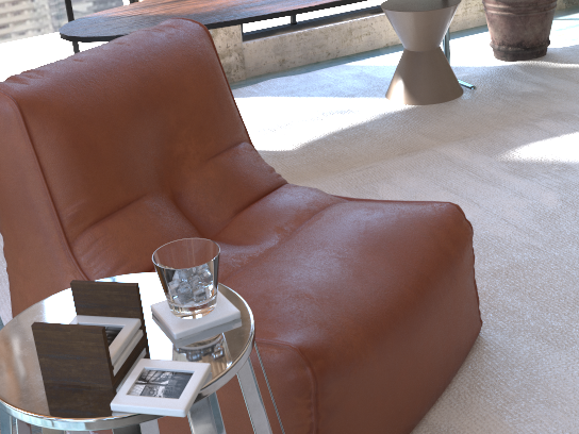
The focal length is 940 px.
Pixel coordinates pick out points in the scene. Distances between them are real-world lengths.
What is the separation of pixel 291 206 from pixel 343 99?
1.95 m

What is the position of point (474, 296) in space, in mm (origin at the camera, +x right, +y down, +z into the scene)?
(426, 182, 2208)

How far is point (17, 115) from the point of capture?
188 cm

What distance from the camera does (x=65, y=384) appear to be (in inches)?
45.9

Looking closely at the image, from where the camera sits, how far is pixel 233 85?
444 centimetres

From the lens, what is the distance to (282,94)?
13.8ft

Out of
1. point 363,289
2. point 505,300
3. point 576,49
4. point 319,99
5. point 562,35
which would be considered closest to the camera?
point 363,289

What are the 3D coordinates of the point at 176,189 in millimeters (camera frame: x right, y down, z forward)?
(-263, -63, 2182)

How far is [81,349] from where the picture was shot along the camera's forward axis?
1.14 m

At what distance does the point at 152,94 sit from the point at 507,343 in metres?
1.01

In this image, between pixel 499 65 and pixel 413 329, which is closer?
pixel 413 329

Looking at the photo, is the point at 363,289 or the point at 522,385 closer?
the point at 363,289

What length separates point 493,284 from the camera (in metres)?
2.51

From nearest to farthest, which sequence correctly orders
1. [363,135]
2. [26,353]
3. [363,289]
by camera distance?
[26,353]
[363,289]
[363,135]

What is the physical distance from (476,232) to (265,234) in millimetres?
904

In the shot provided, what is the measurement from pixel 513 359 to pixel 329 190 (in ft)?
3.64

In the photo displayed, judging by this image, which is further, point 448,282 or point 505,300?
point 505,300

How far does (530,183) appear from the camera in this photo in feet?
10.0

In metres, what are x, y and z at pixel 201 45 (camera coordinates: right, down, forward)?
(-0.21, -0.42, 2.28)

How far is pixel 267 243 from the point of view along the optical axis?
2.09m

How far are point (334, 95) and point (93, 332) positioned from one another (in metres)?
3.12

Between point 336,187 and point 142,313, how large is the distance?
1982 millimetres

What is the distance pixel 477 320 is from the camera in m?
2.23
